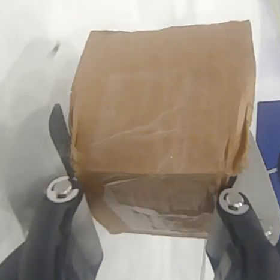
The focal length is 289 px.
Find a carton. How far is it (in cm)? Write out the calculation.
Location: (162, 112)
Edges: (69, 121), (250, 130)
Size in pixels = sqrt((250 - 69)^2 + (130 - 121)^2) = 181 px
Real size: about 7.1 cm
Distance from the camera = focal length * real size / size in pixels = 289 * 7.1 / 181 = 11.3 cm
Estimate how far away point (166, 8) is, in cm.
30.4
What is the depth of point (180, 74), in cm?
11.8
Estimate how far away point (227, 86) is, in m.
0.114
